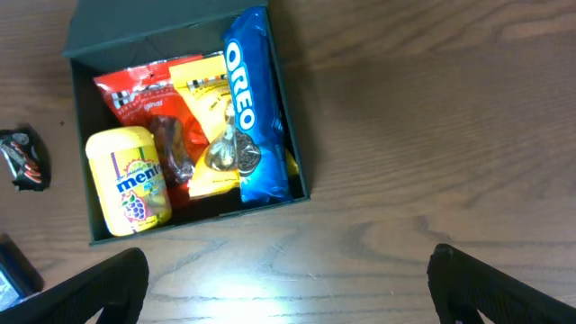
Between point (40, 118) and point (261, 63), the one more in the foreground is point (261, 63).
The additional distance from the camera to point (375, 274), beyond point (201, 215), is 44 millimeters.
The segment joining point (17, 81) and point (460, 274) has a length of 494 millimeters.
